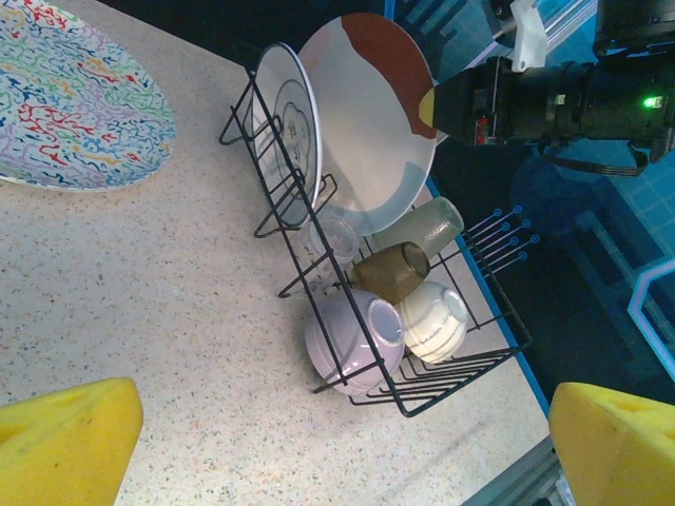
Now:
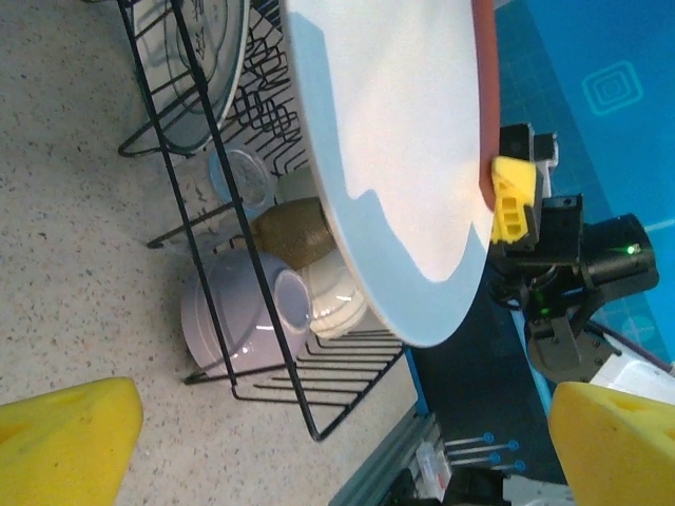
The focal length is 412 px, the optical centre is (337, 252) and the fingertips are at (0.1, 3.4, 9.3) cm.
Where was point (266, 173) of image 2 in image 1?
[351, 230]
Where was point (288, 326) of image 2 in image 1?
[382, 340]
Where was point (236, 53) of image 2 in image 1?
[316, 155]
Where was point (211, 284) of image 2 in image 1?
[323, 317]
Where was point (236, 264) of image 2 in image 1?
[340, 300]
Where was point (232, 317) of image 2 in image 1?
[341, 340]
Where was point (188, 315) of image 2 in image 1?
[310, 342]
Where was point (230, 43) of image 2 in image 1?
[314, 149]
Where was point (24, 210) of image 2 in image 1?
[205, 279]
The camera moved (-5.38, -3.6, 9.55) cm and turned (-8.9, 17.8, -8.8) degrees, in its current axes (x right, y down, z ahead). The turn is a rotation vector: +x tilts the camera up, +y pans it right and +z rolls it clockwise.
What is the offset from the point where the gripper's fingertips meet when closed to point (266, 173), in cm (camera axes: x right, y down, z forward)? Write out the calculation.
In image 1: (351, 230)
Lens distortion: small
With the camera's turn undone = (351, 230) rotated by (8.9, -17.8, 8.8) degrees = (228, 155)
Parallax in x = 228 − 266 = -38 px
Pixels from centre = 228 − 337 = -109 px
Depth = (focal length × move right − pixels from centre × move ahead) ÷ parallax = (412 × (-5.38) − (-109) × 9.55) ÷ (-38) = (-2216.56 − (-1040.95)) ÷ (-38) = -1175.61 ÷ (-38) = 30.9 cm
Right of the camera = (x − centre x) × depth ÷ focal length = (266 − 337) × 30.9 ÷ 412 = -5.3 cm
Down from the camera = (y − centre y) × depth ÷ focal length = (173 − 252) × 30.9 ÷ 412 = -5.9 cm
From the fingertips = (right, down, depth) − fingertips = (-5.3, -5.9, 30.9) − (0.1, 3.4, 9.3) = (-5.4, -9.3, 21.6) cm
Between the fingers? no
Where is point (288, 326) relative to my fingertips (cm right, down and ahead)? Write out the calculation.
In image 1: (382, 340)
Lens distortion: small
With the camera's turn undone = (382, 340) rotated by (8.9, -17.8, 8.8) degrees = (244, 271)
Parallax in y = 271 − 326 = -55 px
Pixels from centre = 271 − 252 = 19 px
Depth = (focal length × move down − pixels from centre × move ahead) ÷ parallax = (412 × (-3.6) − 19 × 9.55) ÷ (-55) = (-1483.2 − 181.45) ÷ (-55) = -1664.65 ÷ (-55) = 30.3 cm
Right of the camera = (x − centre x) × depth ÷ focal length = (288 − 337) × 30.3 ÷ 412 = -3.6 cm
Down from the camera = (y − centre y) × depth ÷ focal length = (326 − 252) × 30.3 ÷ 412 = 5.4 cm
From the fingertips = (right, down, depth) − fingertips = (-3.6, 5.4, 30.3) − (0.1, 3.4, 9.3) = (-3.7, 2.0, 21.0) cm
Between the fingers? no
